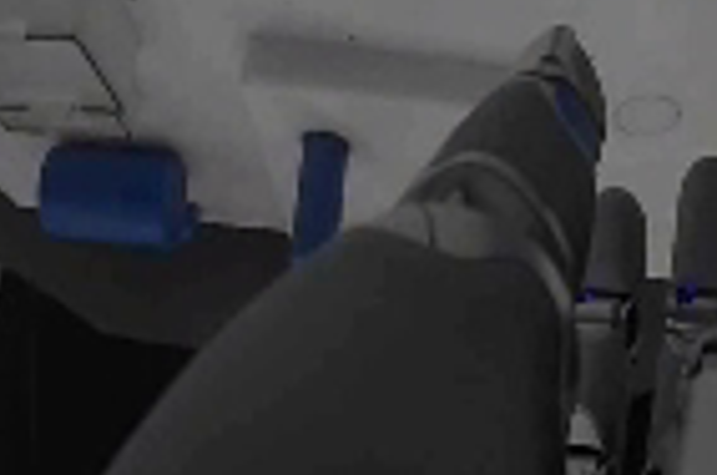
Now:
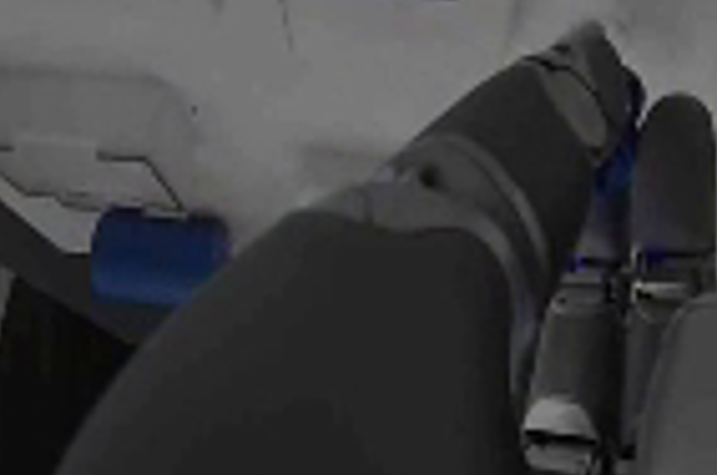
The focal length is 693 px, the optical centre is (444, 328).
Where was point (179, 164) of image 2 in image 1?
[116, 56]
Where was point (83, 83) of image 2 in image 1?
out of view
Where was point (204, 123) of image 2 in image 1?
[144, 13]
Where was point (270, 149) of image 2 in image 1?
[214, 41]
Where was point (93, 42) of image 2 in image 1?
out of view
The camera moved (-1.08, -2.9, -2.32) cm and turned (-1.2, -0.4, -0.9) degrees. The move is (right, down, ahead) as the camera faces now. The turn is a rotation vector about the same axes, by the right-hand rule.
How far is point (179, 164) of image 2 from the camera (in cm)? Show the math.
Same point in image 1: (116, 56)
Lens distortion: too large to triangulate
Depth ≈ 21.1 cm
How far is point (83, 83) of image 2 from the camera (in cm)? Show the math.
Same point in image 1: out of view, so can't triangulate
Depth ≈ 18.9 cm
